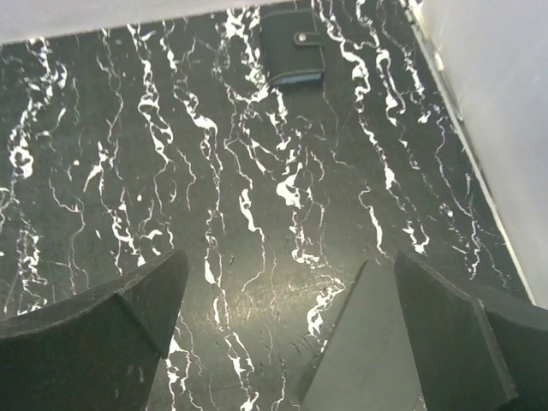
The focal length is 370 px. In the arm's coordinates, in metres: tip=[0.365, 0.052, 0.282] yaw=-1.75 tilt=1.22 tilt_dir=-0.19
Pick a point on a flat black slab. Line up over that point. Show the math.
Flat black slab: pixel (360, 342)
Spot straight below the gripper: (284, 311)
Offset right in the picture ≈ 0.076 m
Offset up in the picture ≈ -0.033 m
Picture right, in the arm's axes = (cos(yaw), sin(yaw)) = (cos(-1.75), sin(-1.75)) = (-0.178, -0.984)
Picture up, in the arm's axes = (-sin(yaw), cos(yaw)) = (0.984, -0.178)
Move = offset right · picture right + offset up · picture up = 0.076 · (-0.178, -0.984) + (-0.033) · (0.984, -0.178) = (-0.046, -0.069) m
Goal = tip + move = (0.365, 0.052) + (-0.046, -0.069) = (0.319, -0.017) m
Length of the move = √((-0.046)² + (-0.069)²) = 0.083 m
Lined up before the move (within 0.02 m)? 0.083 ≥ 0.02, so no
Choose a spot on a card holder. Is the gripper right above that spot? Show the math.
Card holder: pixel (293, 56)
Spot straight below the gripper: (284, 311)
Offset right in the picture ≈ 0.011 m
Offset up in the picture ≈ 0.320 m
Picture right, in the arm's axes = (cos(yaw), sin(yaw)) = (cos(-1.75), sin(-1.75)) = (-0.178, -0.984)
Picture up, in the arm's axes = (-sin(yaw), cos(yaw)) = (0.984, -0.178)
Move = offset right · picture right + offset up · picture up = 0.011 · (-0.178, -0.984) + 0.320 · (0.984, -0.178) = (0.313, -0.068) m
Goal = tip + move = (0.365, 0.052) + (0.313, -0.068) = (0.678, -0.016) m
Length of the move = √(0.313² + (-0.068)²) = 0.320 m
Lined up (within 0.02 m)? 0.320 ≥ 0.02, so no
